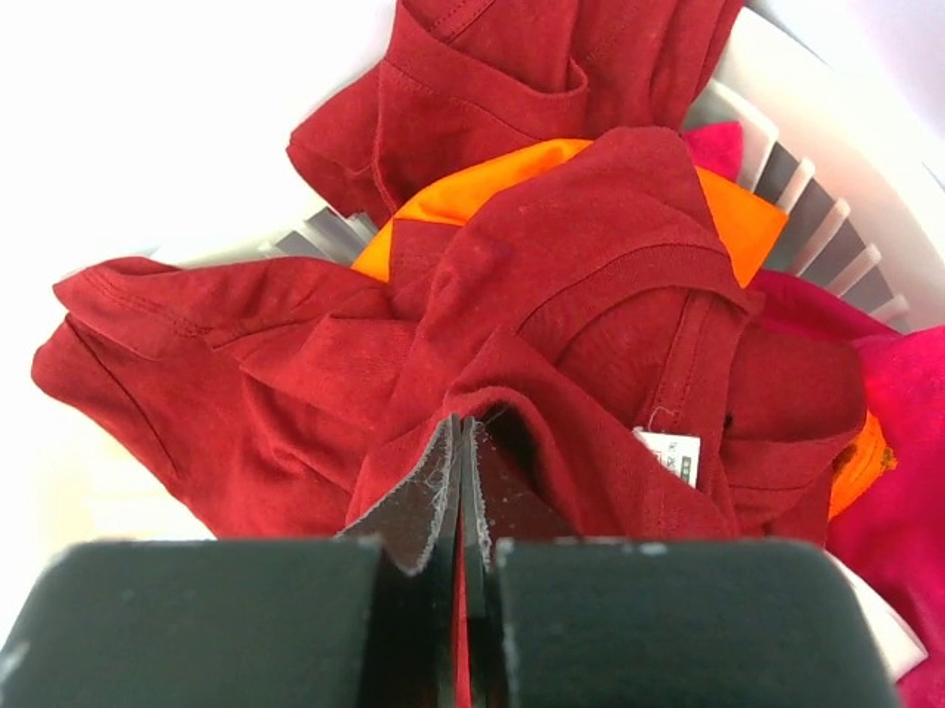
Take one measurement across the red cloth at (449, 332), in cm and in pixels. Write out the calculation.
Actual span ≈ 33.2 cm
Endpoints: (60, 328), (794, 336)
Apparent span = √((794 - 60)² + (336 - 328)²) = 734 px
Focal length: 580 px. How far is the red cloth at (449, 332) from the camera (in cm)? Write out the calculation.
Depth = focal length × actual span / apparent span = 580 × 33.2 / 734 = 26.2 cm
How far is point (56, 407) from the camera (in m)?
0.293
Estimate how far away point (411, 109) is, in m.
0.254
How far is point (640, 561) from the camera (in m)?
0.034
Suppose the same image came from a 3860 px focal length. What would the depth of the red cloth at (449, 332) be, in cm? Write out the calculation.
Depth = focal length × actual span / apparent span = 3860 × 33.2 / 734 = 174.6 cm
